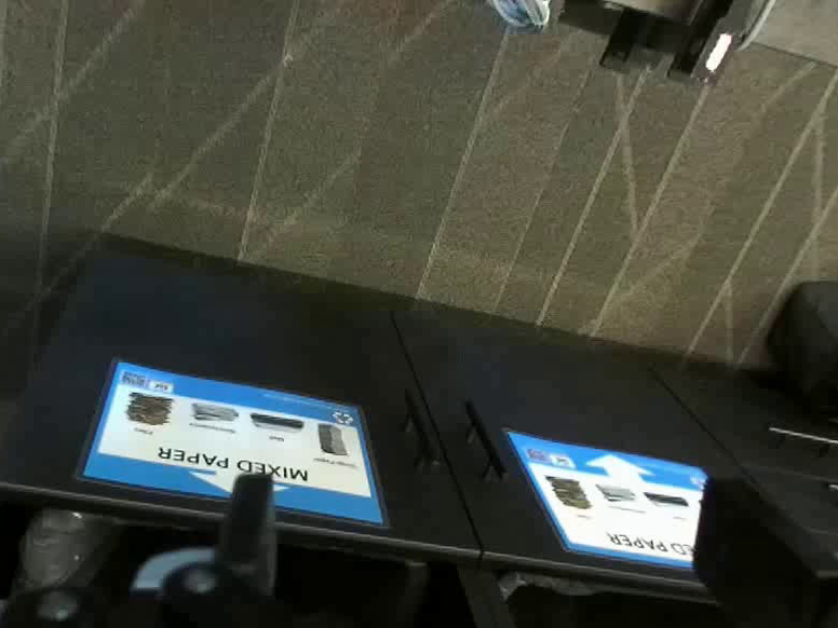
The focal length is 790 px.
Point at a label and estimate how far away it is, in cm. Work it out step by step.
Pixel: (193, 433)
Endpoints: (100, 419), (371, 467)
Size in pixels = √((371 - 100)² + (467 - 419)²) = 275 px
True size ≈ 27.9 cm
Distance = focal length × true size / size in pixels = 790 × 27.9 / 275 = 80.1 cm
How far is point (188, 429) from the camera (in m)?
0.81
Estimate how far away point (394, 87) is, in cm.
119.1
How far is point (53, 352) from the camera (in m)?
0.88
